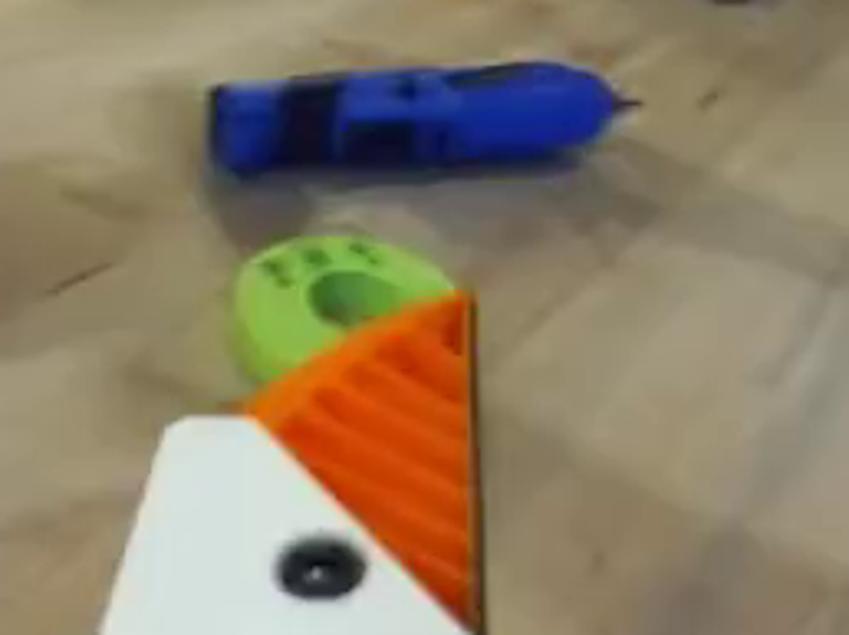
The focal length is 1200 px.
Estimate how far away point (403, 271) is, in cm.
45.1
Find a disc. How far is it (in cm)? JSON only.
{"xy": [340, 301], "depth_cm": 44.3}
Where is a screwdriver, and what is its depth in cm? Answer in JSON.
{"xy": [409, 116], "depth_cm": 52.2}
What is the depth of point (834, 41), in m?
0.832
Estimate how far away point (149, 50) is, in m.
0.579
